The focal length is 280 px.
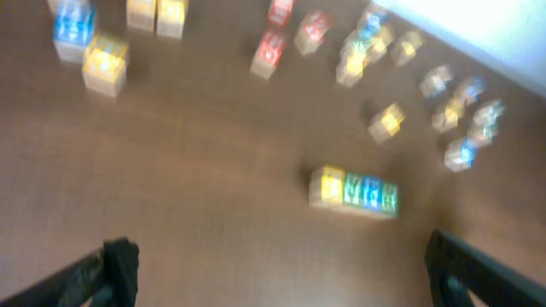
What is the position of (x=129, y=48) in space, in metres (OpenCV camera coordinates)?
(-0.172, -0.126, 0.328)

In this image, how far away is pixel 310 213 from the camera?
342mm

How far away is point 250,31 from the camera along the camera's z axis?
1.386 feet

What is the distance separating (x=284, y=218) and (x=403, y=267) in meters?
0.185

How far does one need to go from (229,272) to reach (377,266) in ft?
0.635

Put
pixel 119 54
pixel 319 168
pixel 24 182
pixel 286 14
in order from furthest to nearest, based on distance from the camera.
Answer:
pixel 286 14, pixel 319 168, pixel 119 54, pixel 24 182

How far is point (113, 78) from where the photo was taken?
10.91 inches

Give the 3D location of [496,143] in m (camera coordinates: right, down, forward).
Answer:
(0.491, -0.023, 0.605)

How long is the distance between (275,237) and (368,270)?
13.1 cm

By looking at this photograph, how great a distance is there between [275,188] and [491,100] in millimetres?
664

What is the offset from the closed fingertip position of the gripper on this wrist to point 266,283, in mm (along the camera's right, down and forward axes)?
(-6, 102, 194)

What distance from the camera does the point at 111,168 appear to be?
0.270 metres

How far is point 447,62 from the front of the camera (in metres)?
0.658

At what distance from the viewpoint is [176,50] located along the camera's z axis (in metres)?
0.354

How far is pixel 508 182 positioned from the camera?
56.6 cm

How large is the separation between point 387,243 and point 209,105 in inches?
11.72

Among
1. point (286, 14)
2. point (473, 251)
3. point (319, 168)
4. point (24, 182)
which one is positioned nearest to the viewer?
point (473, 251)

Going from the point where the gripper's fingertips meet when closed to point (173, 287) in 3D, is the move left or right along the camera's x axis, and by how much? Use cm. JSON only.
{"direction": "left", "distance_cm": 9.1}

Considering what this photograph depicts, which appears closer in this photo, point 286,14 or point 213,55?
point 213,55

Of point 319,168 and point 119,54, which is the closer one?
point 119,54

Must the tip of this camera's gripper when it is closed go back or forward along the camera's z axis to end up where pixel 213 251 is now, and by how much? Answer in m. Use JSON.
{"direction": "forward", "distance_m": 0.185}

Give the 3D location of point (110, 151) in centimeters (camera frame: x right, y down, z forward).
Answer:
(-16.3, -0.3, 27.6)

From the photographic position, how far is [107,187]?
0.263 m

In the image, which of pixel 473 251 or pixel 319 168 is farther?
pixel 319 168

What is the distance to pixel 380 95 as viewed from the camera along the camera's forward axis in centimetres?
49.6

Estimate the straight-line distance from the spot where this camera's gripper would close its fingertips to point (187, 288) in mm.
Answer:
204

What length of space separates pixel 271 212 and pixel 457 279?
0.253 metres
